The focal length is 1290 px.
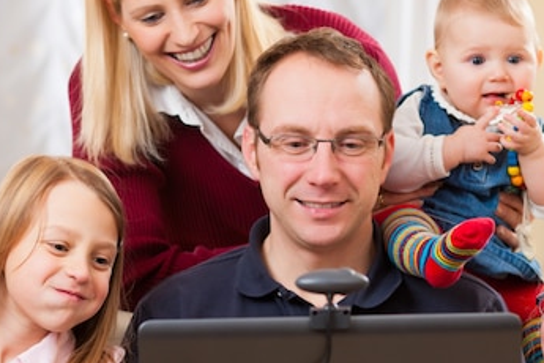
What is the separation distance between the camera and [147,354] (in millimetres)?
1300

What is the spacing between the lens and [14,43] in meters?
5.51

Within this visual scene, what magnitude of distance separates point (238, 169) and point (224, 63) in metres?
0.23

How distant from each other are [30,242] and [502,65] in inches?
31.3

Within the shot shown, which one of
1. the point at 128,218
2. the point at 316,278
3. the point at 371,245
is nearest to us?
the point at 316,278

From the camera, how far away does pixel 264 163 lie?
182 centimetres

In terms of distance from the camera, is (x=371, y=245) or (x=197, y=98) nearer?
(x=371, y=245)

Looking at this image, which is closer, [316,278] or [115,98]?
[316,278]

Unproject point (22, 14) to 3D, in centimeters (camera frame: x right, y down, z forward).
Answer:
(-106, -71, 550)

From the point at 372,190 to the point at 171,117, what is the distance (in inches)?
26.5

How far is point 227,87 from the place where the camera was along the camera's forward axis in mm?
2341

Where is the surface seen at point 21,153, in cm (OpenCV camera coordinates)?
(-106, -12, 548)

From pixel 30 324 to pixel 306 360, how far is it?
759 mm

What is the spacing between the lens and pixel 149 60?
7.58 feet

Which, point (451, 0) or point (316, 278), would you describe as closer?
point (316, 278)

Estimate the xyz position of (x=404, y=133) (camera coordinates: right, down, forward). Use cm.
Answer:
(22, -8, 213)

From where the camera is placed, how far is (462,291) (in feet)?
6.20

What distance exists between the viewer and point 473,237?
1673mm

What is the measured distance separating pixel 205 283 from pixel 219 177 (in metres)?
0.50

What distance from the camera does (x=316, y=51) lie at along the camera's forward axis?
73.6 inches

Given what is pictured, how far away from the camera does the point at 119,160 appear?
2.31 m

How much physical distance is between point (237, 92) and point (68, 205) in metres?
0.54

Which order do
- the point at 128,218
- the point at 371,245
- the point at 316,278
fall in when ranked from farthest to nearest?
1. the point at 128,218
2. the point at 371,245
3. the point at 316,278
